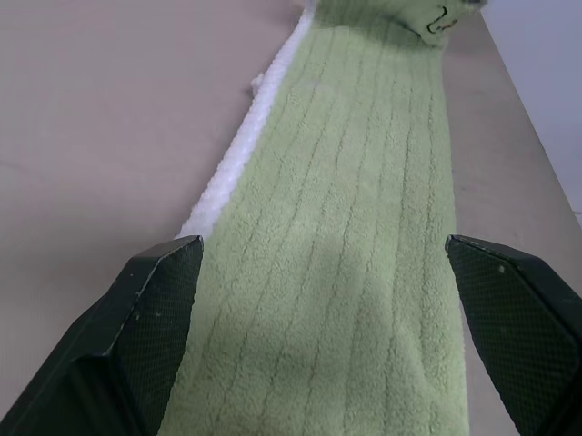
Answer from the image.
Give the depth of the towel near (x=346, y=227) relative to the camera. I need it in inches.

6

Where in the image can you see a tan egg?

Not found

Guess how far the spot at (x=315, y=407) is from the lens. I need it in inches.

4

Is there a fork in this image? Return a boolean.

False

